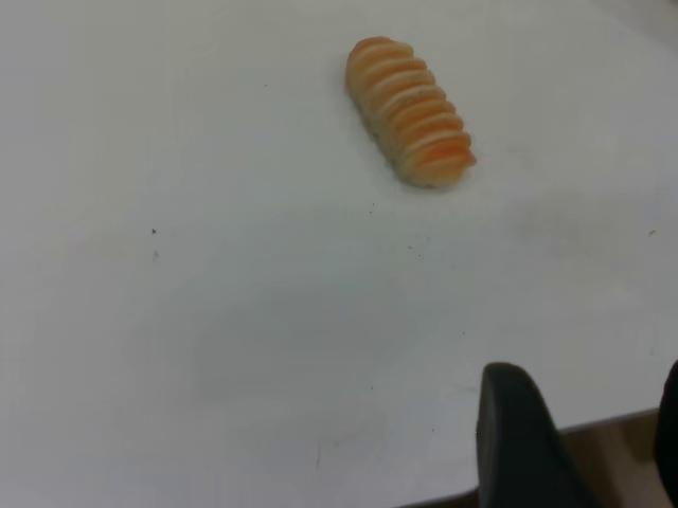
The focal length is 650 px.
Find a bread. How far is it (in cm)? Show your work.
Pixel: (410, 119)
Endpoints: (360, 41), (453, 182)
Apparent size = √((453 − 360)² + (182 − 41)²) = 169 px
Actual size ≈ 13.9 cm
Depth = focal length × actual size / apparent size = 650 × 13.9 / 169 = 53.5 cm
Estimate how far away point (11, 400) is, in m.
0.42
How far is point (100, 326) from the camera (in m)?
0.44
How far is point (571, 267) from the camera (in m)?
0.47
